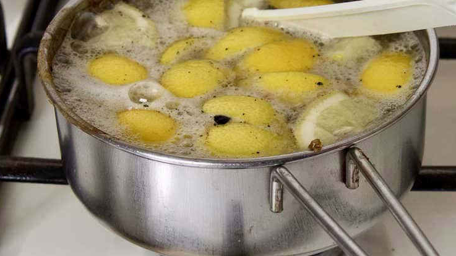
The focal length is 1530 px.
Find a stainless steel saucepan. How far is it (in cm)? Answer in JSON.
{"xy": [250, 187], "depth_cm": 56.2}
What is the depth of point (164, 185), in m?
0.569
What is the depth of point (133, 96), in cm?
65.3
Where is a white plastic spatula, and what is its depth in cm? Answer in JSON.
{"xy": [420, 6], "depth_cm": 60.0}
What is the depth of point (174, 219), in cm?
57.9
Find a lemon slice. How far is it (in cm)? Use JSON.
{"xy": [246, 141], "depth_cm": 61.1}
